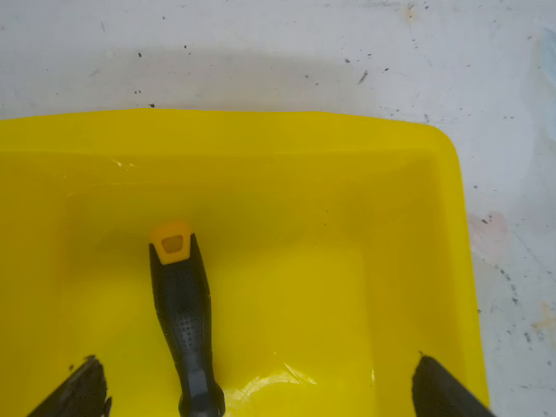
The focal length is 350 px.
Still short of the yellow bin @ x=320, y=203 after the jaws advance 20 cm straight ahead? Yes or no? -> No.
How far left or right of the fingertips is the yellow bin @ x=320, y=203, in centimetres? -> Close to 3.4 cm to the right.
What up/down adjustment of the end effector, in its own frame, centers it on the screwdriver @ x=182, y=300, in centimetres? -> Shift 2.8 cm down.
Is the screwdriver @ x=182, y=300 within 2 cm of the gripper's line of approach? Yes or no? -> No.
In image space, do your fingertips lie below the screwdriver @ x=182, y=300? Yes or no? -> Yes.
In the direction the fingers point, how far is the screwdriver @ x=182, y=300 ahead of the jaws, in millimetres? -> About 58 mm along the axis.
